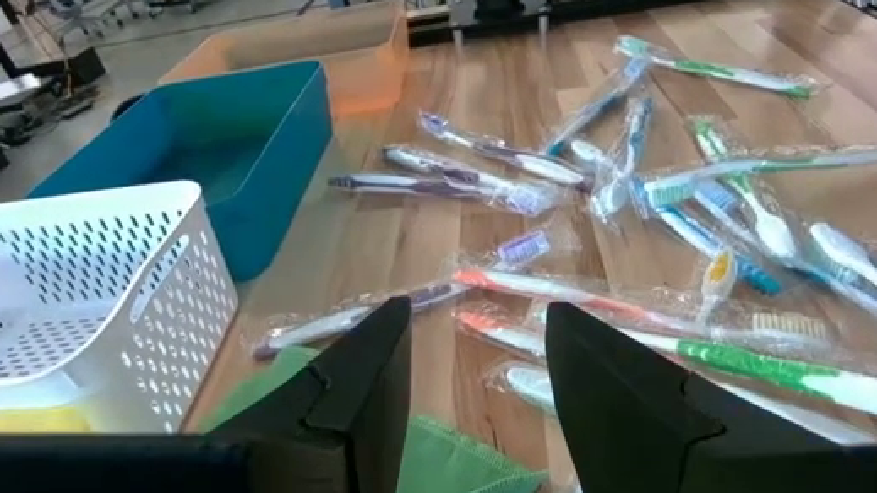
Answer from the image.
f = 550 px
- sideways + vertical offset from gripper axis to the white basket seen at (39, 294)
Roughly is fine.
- left: 0.29m, then down: 0.11m
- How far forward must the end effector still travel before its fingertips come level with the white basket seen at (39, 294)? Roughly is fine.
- 0.25m
